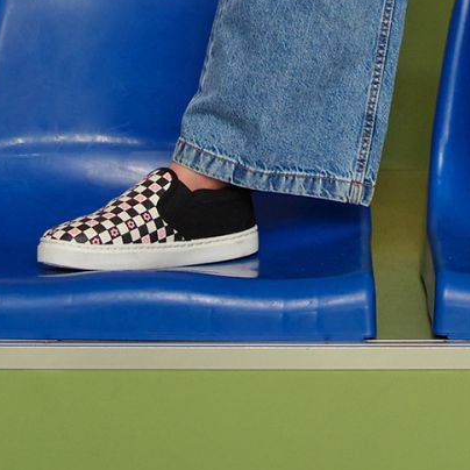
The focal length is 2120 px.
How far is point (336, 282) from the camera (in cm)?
196.3
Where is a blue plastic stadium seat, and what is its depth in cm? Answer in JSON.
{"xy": [94, 143], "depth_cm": 233.6}
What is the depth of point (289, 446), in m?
1.930
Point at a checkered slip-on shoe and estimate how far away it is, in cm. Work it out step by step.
Position in the image: (155, 228)
Opposite edges: (38, 244), (253, 214)
Span in pixels = sqrt((253 - 38)^2 + (244 - 214)^2) = 217 px
Physical span ≈ 21.1 cm
Depth = focal length * physical span / span in pixels = 2120 * 21.1 / 217 = 206.1 cm
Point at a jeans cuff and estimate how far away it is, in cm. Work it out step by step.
Position in the image: (271, 176)
Opposite edges: (173, 155), (371, 199)
Span in pixels = sqrt((371 - 173)^2 + (199 - 155)^2) = 203 px
Physical span ≈ 19.7 cm
Depth = focal length * physical span / span in pixels = 2120 * 19.7 / 203 = 205.7 cm
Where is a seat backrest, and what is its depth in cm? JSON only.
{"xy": [91, 59], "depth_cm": 236.0}
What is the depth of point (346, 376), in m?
1.926
